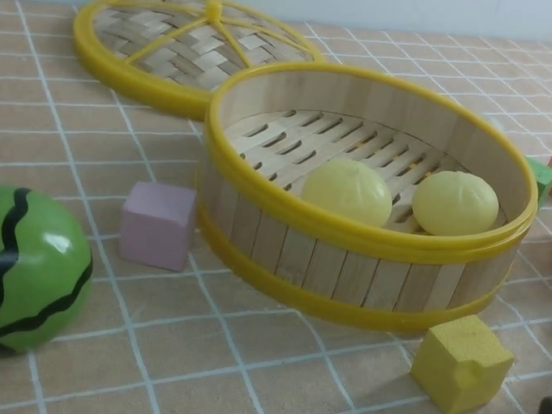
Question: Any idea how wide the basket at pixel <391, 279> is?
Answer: About 19.0 cm.

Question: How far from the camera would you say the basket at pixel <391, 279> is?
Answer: 40.8 cm from the camera.

